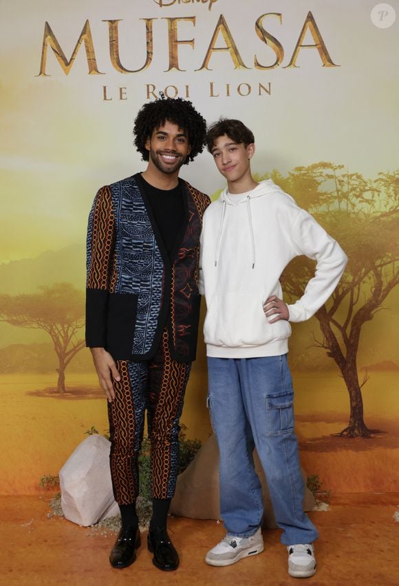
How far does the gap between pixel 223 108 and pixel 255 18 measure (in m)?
0.49

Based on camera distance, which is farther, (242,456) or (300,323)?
(300,323)

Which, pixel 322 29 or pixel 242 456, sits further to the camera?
pixel 322 29

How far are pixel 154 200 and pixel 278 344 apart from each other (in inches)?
30.1

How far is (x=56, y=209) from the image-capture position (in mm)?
3531

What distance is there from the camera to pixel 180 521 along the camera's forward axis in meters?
3.15

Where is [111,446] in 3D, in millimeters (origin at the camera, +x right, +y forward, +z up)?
(-359, 2654, -630)

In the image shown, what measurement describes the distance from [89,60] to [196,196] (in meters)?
1.25

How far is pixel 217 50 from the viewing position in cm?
342

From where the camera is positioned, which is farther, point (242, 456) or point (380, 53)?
point (380, 53)

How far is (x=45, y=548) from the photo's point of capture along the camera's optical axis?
287 cm

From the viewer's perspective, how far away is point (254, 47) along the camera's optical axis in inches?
134

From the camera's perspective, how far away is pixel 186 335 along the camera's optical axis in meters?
2.63

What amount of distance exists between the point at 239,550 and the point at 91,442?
980 mm

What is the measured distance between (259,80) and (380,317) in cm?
142

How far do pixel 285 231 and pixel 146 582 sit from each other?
146 centimetres

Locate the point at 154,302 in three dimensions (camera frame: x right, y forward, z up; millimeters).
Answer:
(-179, 2574, -38)

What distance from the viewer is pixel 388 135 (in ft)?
11.3

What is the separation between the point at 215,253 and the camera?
260 cm

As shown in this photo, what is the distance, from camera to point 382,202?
3.45m

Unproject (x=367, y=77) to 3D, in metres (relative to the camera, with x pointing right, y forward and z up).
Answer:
(0.88, 3.42, 1.13)
